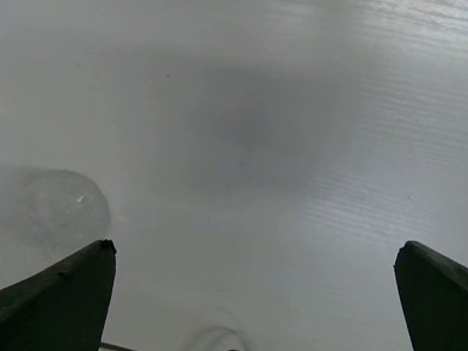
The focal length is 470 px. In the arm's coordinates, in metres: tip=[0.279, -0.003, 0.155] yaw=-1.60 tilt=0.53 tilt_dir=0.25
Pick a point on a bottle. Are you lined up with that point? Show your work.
Bottle: at (24, 232)
Where the gripper would land: (298, 125)
Gap right in the picture ≈ -0.217 m
Gap up in the picture ≈ -0.094 m
Picture right, in the arm's axes = (cos(yaw), sin(yaw)) = (cos(-1.60), sin(-1.60)) = (-0.029, -1.000)
Picture up, in the arm's axes = (-sin(yaw), cos(yaw)) = (1.000, -0.029)
Move = gap right × picture right + gap up × picture up = -0.217 × (-0.029, -1.000) + (-0.094) × (1.000, -0.029) = (-0.088, 0.220) m
Target = tip + move = (0.279, -0.003) + (-0.088, 0.220) = (0.191, 0.217) m
Length of the move = √((-0.088)² + 0.220²) = 0.237 m
Lined up (within 0.02 m)? 0.237 ≥ 0.02, so no
